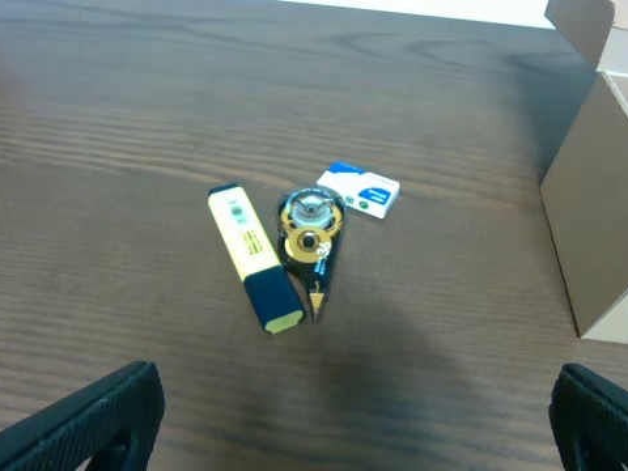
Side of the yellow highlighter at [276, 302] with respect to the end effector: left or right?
left
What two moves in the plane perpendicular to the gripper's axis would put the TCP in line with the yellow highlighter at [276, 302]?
left 4.2 centimetres; down 6.5 centimetres
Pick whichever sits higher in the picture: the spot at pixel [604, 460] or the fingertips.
the fingertips
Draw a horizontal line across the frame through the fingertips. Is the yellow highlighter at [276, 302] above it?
yes
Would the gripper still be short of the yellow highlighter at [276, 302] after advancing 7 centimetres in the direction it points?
yes
